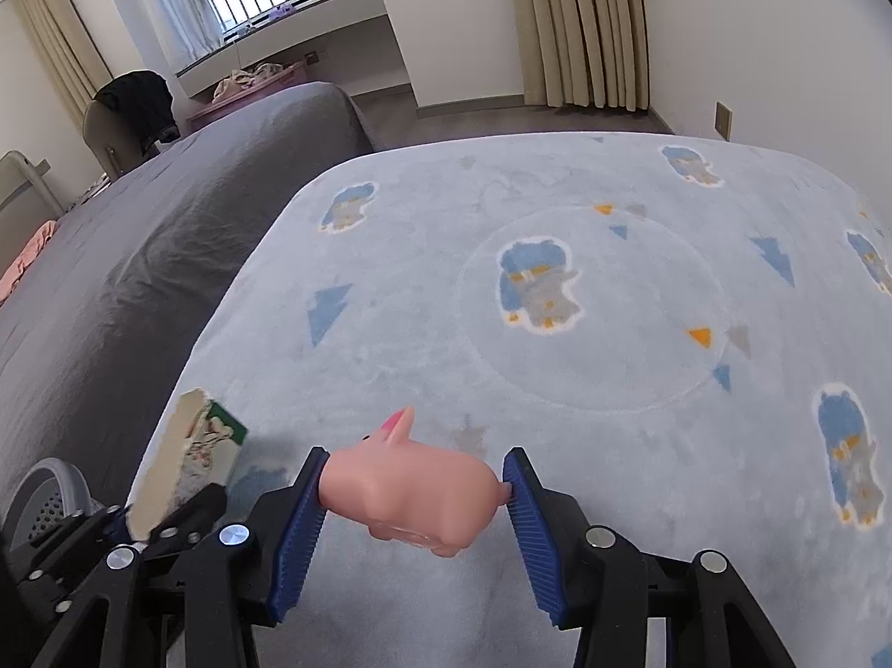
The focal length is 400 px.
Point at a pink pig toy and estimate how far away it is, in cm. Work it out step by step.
Location: (420, 494)
Endpoints: (354, 446), (474, 538)
Span in pixels = √((474 − 354)² + (538 − 446)²) = 151 px
Real span ≈ 4.1 cm
Distance from the camera = focal length × real span / span in pixels = 400 × 4.1 / 151 = 10.9 cm
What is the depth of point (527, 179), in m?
0.319
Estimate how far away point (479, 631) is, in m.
0.140
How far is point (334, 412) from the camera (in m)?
0.226
